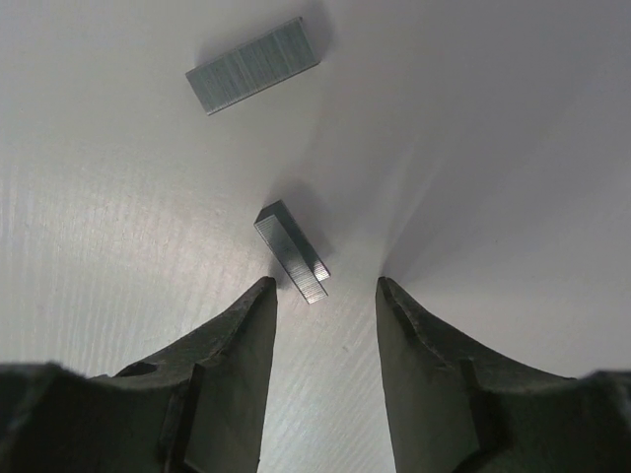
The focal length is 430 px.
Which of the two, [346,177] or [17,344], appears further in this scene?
[17,344]

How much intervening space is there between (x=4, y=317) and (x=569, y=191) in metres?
0.21

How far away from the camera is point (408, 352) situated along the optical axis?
0.287 feet

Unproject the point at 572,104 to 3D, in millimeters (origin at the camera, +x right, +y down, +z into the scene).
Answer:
(74, -38, 118)

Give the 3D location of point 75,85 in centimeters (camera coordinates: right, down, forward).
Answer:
(-7.1, -4.5, 12.8)

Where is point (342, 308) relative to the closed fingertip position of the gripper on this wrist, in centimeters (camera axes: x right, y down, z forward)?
(0.7, 1.0, 0.8)

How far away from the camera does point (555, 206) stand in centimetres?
13.2

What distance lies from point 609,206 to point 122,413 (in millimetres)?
146

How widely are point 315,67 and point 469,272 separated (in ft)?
0.28

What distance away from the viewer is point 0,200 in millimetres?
148

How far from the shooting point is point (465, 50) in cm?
11.4

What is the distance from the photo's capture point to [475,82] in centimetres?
11.8

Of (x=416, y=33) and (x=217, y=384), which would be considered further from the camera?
(x=416, y=33)

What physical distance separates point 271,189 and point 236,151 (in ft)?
0.05

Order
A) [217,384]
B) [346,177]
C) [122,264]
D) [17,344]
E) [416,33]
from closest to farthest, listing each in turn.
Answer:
[217,384] < [416,33] < [346,177] < [122,264] < [17,344]

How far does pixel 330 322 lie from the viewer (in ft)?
0.53

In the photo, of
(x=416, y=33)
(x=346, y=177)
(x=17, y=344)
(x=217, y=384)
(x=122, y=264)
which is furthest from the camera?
(x=17, y=344)

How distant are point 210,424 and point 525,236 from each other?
117mm

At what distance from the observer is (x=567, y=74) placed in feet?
0.38

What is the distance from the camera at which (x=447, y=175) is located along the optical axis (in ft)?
0.43

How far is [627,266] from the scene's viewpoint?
0.458 ft

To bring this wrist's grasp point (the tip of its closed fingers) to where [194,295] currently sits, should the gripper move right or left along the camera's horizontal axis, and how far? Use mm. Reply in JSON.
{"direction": "left", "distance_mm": 48}

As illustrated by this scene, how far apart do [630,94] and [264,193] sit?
0.364 feet

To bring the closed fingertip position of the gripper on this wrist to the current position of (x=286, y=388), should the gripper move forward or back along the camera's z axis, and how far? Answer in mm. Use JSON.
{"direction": "forward", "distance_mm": 28}

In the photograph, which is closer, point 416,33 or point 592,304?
point 416,33

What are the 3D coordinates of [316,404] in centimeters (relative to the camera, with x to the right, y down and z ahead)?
(0.1, 7.2, 18.1)

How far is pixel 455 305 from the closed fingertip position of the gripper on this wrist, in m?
0.05
